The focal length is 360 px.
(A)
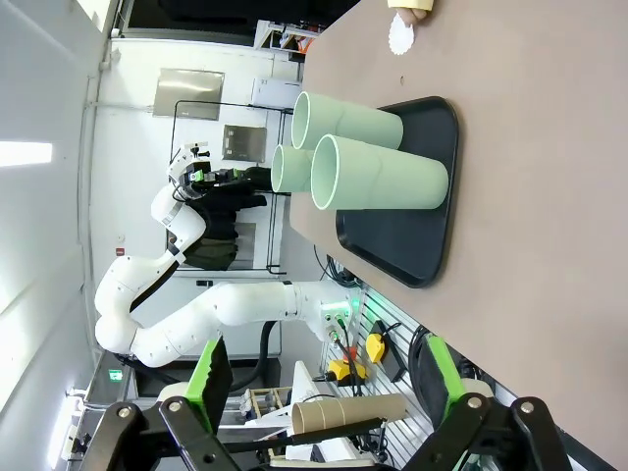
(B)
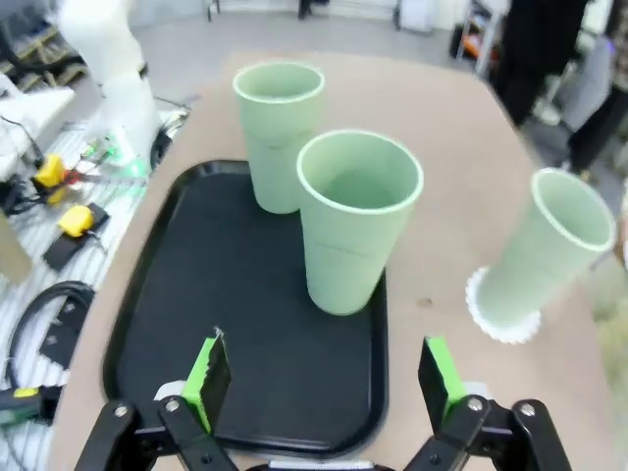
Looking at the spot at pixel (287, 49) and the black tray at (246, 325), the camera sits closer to the black tray at (246, 325).
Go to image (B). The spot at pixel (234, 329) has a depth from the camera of 32.7 cm.
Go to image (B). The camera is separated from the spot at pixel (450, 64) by 274.0 cm.
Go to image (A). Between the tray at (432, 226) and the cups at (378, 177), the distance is 12.7 cm.
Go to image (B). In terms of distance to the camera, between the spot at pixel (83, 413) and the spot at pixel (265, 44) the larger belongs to the spot at pixel (265, 44).
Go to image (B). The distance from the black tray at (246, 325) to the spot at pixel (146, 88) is 54.5 cm.
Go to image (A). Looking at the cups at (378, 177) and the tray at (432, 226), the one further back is the tray.
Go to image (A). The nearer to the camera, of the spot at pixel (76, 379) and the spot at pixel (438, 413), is the spot at pixel (438, 413).
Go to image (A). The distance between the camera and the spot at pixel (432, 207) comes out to 44.3 cm.
